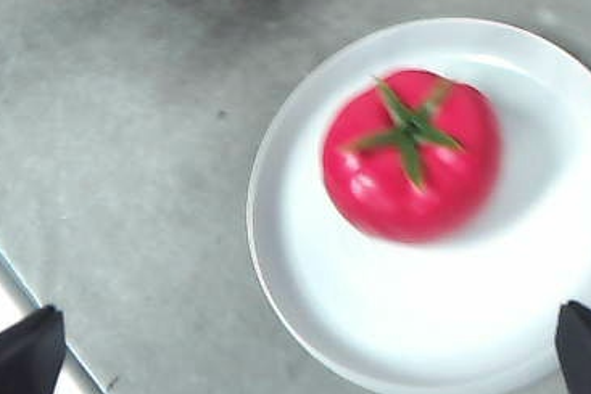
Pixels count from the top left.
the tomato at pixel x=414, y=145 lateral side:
Right.
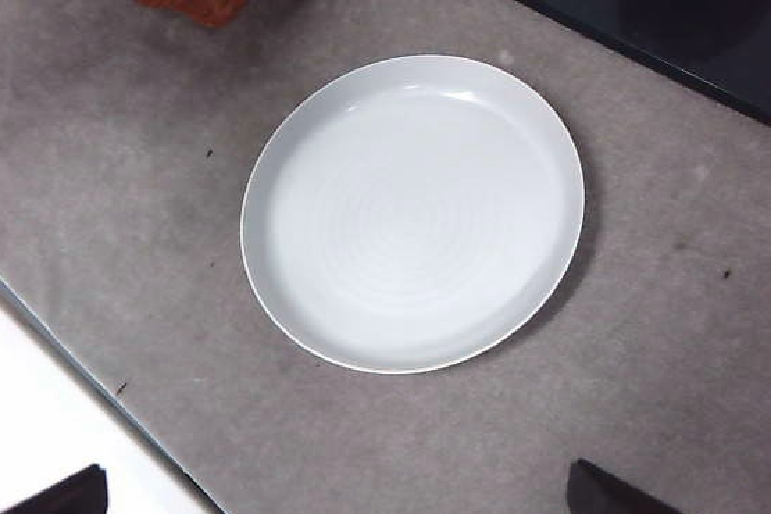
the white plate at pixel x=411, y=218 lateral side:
Right.
